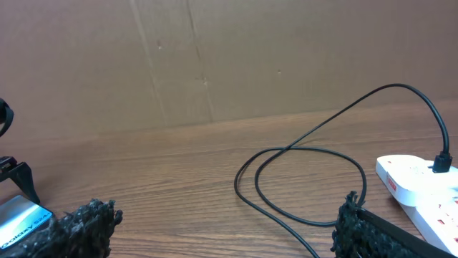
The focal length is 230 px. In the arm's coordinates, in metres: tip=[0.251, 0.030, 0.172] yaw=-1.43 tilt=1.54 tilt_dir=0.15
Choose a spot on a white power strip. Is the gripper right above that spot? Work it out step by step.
White power strip: pixel (424, 189)
Spot straight below the gripper: below the picture
Error right in the picture ~ 0.195 m
Error up in the picture ~ 0.128 m
Picture right, in the arm's axes = (cos(yaw), sin(yaw)) = (cos(-1.43), sin(-1.43)) = (0.140, -0.990)
Picture up, in the arm's axes = (-sin(yaw), cos(yaw)) = (0.990, 0.140)
Move = error right * picture right + error up * picture up = 0.195 * (0.140, -0.990) + 0.128 * (0.990, 0.140) = (0.154, -0.175) m
Target = tip + move = (0.251, 0.030) + (0.154, -0.175) = (0.405, -0.145) m
Distance to move = sqrt(0.154**2 + (-0.175)**2) = 0.233 m
Lined up (within 0.02 m)? 0.233 >= 0.02, so no
